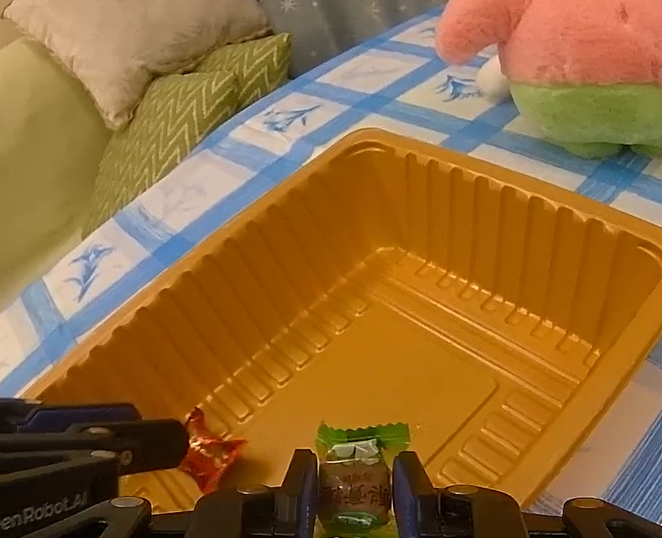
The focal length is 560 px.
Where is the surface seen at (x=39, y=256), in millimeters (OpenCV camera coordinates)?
(-645, -41, 1148)

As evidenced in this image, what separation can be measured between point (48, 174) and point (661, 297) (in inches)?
46.65

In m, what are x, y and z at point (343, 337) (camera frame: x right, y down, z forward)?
(0.007, 0.037, 0.306)

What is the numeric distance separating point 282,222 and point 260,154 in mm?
190

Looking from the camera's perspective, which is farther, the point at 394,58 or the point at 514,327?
the point at 394,58

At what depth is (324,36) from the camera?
3.623 ft

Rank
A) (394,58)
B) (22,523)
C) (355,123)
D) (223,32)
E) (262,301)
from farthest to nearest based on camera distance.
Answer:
(223,32) → (394,58) → (355,123) → (262,301) → (22,523)

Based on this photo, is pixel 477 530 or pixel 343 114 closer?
pixel 477 530

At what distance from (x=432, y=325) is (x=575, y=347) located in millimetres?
76

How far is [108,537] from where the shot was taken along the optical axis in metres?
0.073

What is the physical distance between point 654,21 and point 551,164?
127 millimetres

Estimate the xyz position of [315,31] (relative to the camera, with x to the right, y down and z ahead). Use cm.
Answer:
(-3.4, -48.9, 110.4)

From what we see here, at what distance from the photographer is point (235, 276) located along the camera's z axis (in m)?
0.301

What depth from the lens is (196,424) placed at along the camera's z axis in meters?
0.278

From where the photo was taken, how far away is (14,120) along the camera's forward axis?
3.397 feet

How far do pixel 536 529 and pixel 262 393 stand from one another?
0.225 m

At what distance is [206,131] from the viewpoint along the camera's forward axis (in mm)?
904

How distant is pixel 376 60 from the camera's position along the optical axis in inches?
22.46

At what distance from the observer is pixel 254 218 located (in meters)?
0.302

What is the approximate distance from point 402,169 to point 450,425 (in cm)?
14.2

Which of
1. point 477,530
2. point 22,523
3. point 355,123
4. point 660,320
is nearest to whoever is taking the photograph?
point 477,530

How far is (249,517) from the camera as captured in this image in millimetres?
89

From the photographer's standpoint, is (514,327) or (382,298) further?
(382,298)
